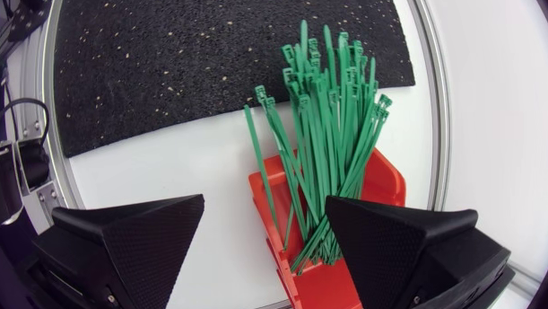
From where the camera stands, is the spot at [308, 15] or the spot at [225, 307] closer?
the spot at [308, 15]
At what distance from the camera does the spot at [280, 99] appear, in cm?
23.8 centimetres
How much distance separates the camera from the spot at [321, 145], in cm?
18.3 centimetres
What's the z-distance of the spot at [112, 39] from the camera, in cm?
16.4 centimetres
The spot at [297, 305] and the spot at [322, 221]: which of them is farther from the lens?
the spot at [322, 221]
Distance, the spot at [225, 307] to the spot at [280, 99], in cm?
36.9 centimetres
